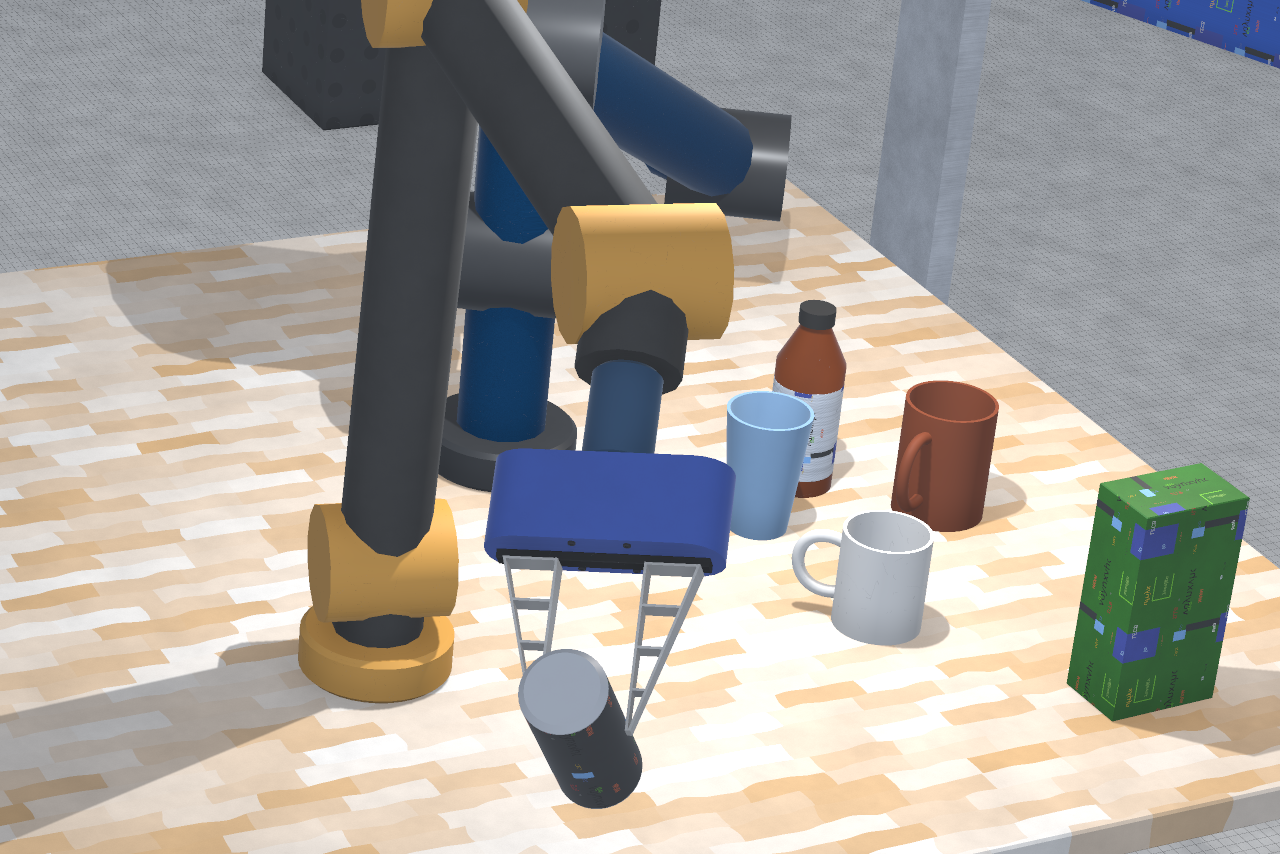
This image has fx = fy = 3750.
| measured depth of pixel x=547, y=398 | 3.1 metres |
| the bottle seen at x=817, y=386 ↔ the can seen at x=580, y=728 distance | 0.9 metres |
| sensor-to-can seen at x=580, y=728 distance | 2.1 metres |
